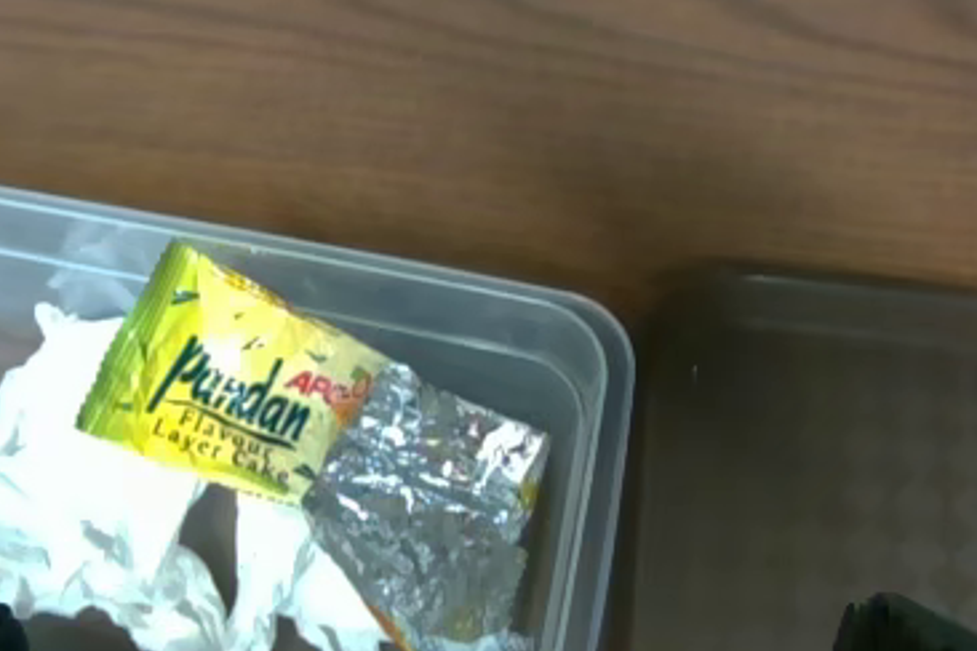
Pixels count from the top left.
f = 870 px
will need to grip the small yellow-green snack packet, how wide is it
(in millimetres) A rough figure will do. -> 64
